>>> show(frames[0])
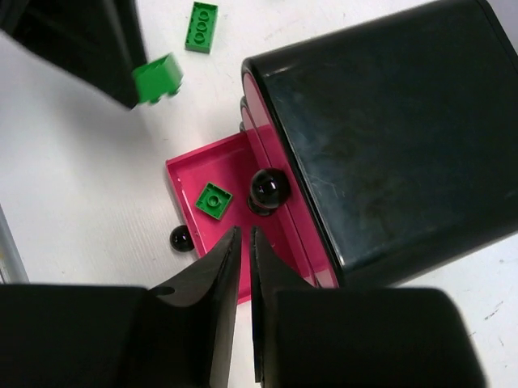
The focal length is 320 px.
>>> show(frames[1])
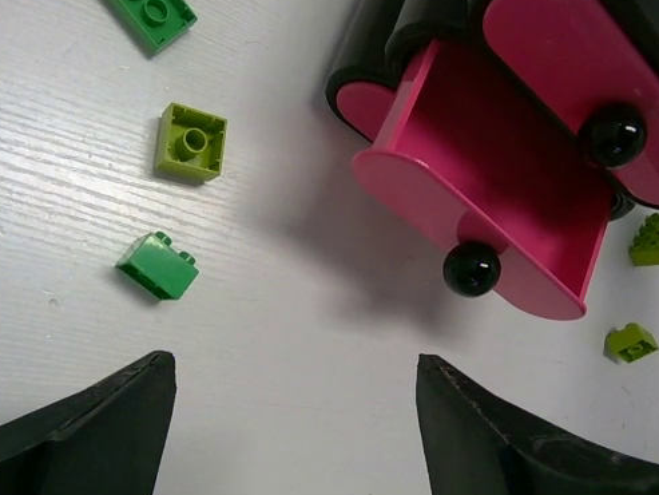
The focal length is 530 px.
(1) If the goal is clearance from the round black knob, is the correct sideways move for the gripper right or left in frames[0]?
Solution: right
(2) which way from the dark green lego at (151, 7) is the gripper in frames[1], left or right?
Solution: right
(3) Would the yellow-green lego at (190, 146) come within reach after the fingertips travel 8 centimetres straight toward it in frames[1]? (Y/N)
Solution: N
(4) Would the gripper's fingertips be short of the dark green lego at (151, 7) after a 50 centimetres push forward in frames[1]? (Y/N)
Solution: N
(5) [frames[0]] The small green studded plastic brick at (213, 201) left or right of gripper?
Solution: left
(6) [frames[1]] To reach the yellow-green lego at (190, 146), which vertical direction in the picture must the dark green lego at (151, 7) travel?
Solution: down
